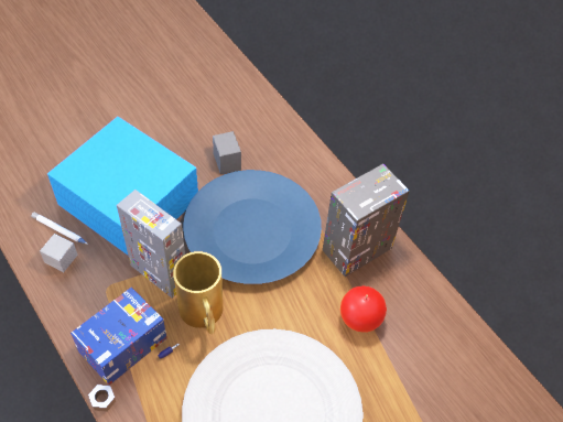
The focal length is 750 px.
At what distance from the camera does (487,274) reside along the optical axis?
2.013m

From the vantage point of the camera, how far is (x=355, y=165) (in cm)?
221.0

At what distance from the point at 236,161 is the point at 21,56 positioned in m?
0.509

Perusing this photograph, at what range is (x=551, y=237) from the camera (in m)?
2.092

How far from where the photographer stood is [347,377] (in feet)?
3.656

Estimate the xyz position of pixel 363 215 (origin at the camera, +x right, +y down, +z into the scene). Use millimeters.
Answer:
(119, 6, 1102)

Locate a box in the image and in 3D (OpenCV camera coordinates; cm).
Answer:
(364, 219), at (12.1, 1.3, 110.8)

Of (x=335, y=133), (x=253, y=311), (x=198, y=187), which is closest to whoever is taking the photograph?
(x=253, y=311)

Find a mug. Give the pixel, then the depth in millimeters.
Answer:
(198, 278), 1172 millimeters

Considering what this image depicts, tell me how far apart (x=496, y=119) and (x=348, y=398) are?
1475 millimetres

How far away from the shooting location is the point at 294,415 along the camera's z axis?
1087 millimetres

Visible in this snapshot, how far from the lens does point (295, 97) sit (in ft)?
7.737

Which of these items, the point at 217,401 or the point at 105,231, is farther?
the point at 105,231

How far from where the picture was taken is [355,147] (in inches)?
88.65

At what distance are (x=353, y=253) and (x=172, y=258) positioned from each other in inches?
11.04

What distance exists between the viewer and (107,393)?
109.7 cm

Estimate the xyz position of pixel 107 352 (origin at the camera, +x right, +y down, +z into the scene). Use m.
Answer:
(-0.246, 0.200, 1.066)

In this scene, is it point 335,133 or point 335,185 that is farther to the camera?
point 335,133

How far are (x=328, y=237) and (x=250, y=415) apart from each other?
0.307m
